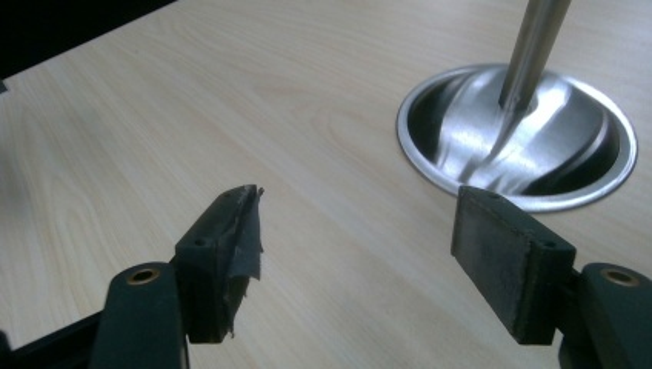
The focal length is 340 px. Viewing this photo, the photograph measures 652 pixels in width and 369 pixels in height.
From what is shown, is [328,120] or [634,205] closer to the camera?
[634,205]

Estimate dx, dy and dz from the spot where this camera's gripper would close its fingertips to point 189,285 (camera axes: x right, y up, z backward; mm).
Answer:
(-37, -14, 44)

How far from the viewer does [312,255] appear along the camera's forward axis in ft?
0.626

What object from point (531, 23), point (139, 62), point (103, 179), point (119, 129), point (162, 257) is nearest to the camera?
point (531, 23)

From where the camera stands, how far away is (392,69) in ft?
0.949

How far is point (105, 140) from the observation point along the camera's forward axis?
288 mm

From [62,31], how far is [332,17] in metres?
0.384

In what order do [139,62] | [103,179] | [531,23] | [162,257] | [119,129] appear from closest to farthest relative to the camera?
1. [531,23]
2. [162,257]
3. [103,179]
4. [119,129]
5. [139,62]

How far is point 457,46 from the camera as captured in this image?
298 mm

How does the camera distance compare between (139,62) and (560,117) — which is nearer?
(560,117)

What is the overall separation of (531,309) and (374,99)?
22.0 cm

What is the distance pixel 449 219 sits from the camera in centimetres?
19.3

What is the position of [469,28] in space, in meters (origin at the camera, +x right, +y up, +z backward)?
(0.136, 0.147, -0.314)

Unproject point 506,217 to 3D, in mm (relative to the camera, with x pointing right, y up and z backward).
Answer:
(43, -8, -79)

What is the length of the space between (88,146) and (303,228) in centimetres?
21.7

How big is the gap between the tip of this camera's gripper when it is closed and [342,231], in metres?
0.088

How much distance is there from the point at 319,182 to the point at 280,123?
7.1cm

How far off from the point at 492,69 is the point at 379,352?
224 mm

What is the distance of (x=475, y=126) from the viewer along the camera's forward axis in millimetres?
228

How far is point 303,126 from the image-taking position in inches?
10.24

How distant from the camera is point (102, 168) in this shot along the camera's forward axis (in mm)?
266

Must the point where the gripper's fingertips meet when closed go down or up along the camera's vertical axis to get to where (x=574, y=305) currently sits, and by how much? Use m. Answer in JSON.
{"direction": "down", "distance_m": 0.017}

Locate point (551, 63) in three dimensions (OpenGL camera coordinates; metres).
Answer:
(0.181, 0.097, -0.266)

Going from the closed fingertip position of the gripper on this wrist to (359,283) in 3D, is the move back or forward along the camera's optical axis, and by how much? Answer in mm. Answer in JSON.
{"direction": "forward", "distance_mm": 64}

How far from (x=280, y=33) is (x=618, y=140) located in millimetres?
310

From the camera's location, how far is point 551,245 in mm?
68

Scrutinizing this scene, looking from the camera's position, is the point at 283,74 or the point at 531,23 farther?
the point at 283,74
